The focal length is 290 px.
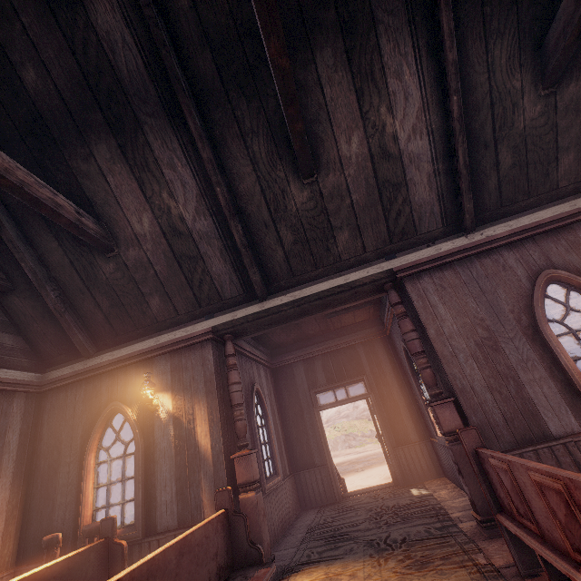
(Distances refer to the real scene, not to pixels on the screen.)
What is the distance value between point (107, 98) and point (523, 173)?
7.14m

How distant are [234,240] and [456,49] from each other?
4534mm

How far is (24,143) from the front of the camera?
4945 mm

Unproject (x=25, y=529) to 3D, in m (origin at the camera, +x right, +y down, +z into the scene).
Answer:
(-4.70, 4.25, 5.16)

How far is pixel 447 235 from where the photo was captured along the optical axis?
5473 mm

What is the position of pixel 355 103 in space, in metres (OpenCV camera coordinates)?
(1.06, -3.05, 4.72)

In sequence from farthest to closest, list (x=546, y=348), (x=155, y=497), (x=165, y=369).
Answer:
(x=165, y=369) → (x=155, y=497) → (x=546, y=348)

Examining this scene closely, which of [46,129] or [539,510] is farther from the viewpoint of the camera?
[46,129]

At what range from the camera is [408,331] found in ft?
16.2

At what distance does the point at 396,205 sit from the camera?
208 inches

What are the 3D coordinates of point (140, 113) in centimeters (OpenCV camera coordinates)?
(-247, -292, 478)

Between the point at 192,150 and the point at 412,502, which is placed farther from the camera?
the point at 412,502

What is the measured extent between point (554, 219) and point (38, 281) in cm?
941

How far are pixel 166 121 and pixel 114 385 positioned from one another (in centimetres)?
507

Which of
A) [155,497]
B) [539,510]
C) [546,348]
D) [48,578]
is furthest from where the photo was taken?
[155,497]

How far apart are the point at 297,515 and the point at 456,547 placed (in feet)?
15.4

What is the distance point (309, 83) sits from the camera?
463cm

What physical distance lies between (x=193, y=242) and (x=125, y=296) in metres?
1.87

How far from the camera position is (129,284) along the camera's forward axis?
583 centimetres

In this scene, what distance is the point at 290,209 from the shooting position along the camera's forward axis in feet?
17.4

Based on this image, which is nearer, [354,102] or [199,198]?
[354,102]

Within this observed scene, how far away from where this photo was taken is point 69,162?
16.6ft

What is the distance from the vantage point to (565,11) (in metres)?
3.93
